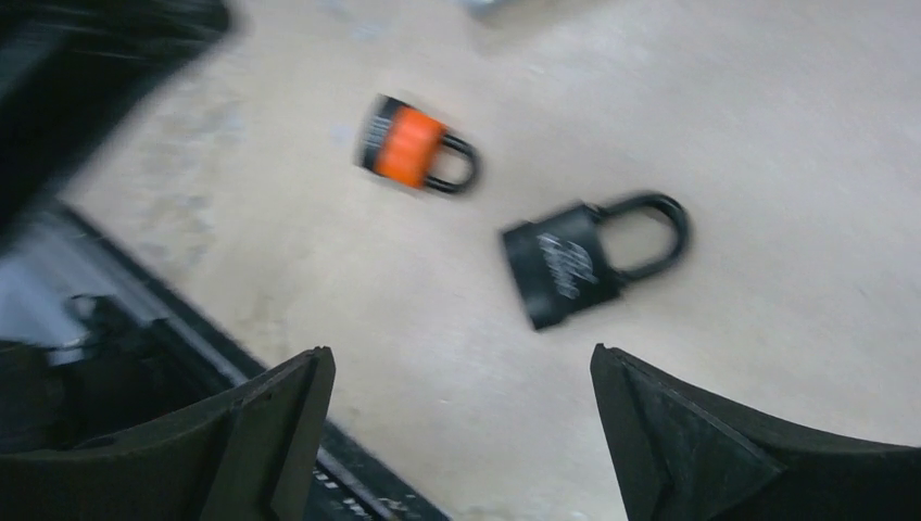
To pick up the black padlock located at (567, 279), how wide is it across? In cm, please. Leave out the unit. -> 4.8
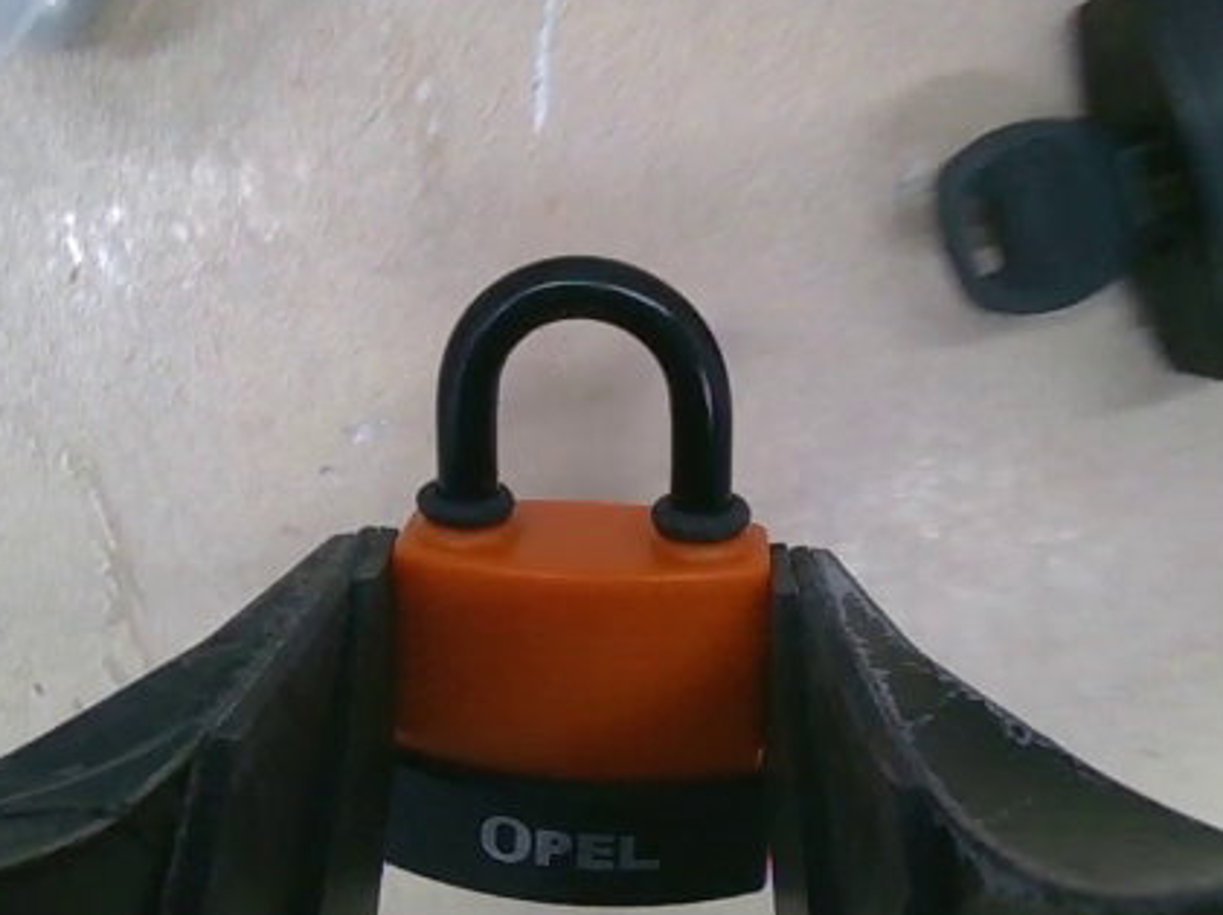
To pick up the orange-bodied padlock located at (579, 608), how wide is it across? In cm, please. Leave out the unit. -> 3.9
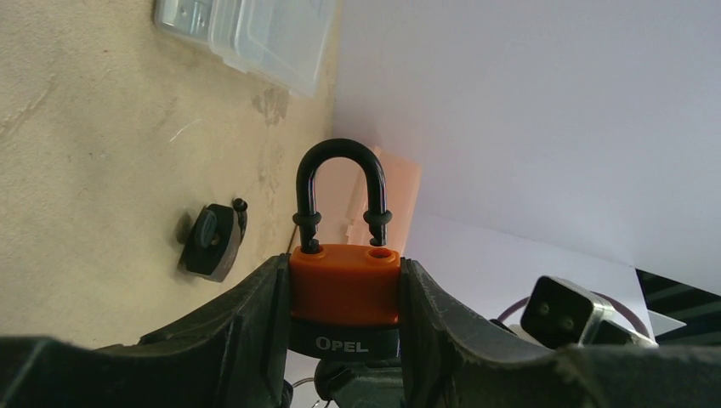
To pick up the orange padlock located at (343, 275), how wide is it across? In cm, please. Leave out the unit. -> 3.5
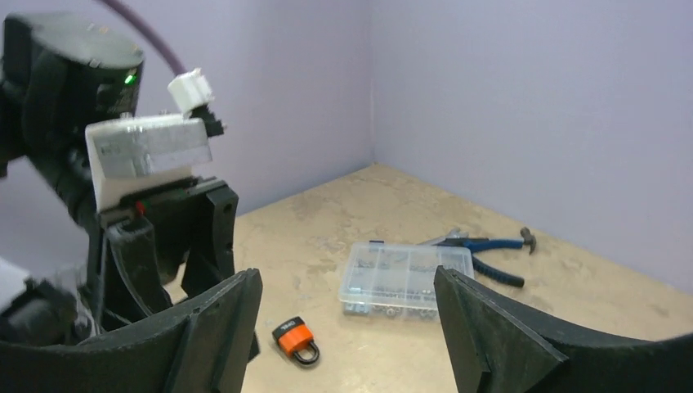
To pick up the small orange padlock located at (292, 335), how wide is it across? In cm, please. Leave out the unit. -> 4.3
